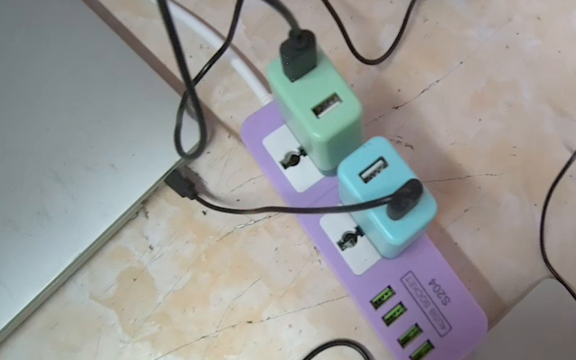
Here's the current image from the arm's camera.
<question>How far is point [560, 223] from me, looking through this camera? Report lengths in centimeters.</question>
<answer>I'd estimate 19.8 centimeters.</answer>
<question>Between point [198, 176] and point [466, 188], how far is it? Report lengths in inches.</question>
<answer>Around 6.3 inches, point to point.</answer>
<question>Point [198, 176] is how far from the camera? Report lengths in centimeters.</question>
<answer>Around 24.3 centimeters.</answer>
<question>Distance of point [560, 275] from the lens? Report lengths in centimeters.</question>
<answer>The camera is 18.9 centimeters from point [560, 275].</answer>
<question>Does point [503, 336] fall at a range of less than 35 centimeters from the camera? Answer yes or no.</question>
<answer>yes</answer>
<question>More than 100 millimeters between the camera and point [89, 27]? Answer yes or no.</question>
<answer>yes</answer>
